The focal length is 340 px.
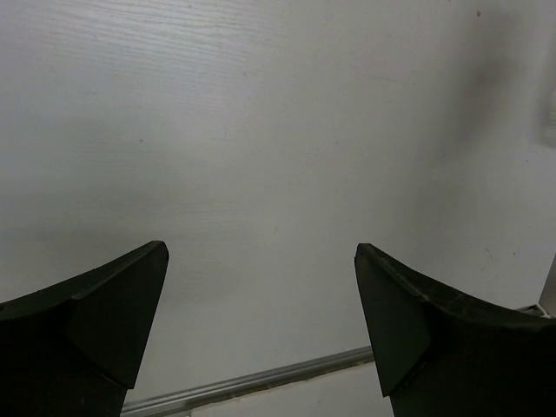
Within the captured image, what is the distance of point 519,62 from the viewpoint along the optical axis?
1.572ft

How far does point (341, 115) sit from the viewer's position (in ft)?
1.267

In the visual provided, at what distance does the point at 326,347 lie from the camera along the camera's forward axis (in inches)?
19.18

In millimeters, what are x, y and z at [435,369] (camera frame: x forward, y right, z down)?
(77, 37, 36)

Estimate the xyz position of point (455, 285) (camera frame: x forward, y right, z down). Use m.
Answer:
(0.573, 0.312, 0.125)

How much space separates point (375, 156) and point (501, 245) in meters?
0.350

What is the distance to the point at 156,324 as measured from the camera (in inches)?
14.49

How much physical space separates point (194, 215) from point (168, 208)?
0.089ft

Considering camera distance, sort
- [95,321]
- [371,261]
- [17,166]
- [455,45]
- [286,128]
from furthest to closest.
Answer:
[455,45] → [286,128] → [17,166] → [371,261] → [95,321]

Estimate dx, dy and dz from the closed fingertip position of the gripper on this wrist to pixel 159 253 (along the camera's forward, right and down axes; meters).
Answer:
(-0.004, -0.043, 0.001)

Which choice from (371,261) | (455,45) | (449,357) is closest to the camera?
(449,357)

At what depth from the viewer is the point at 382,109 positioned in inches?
16.01

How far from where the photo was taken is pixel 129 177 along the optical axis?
1.030ft

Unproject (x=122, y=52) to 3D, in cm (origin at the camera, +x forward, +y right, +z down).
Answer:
(28.3, -12.5, -13.4)

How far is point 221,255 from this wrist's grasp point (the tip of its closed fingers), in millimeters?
234

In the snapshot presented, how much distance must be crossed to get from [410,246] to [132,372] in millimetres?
455

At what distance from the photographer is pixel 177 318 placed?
376mm

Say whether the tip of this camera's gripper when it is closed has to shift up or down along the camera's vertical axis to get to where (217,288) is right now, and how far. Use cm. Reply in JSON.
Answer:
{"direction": "down", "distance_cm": 7.0}

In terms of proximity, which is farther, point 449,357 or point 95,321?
point 95,321

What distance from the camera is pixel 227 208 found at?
363 mm

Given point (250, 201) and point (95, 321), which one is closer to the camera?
point (95, 321)

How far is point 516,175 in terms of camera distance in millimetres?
555

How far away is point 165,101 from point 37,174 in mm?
124

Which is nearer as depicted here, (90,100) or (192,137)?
(90,100)

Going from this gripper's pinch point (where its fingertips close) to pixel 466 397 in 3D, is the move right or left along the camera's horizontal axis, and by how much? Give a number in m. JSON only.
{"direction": "right", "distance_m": 0.045}

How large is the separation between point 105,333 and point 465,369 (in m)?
0.092
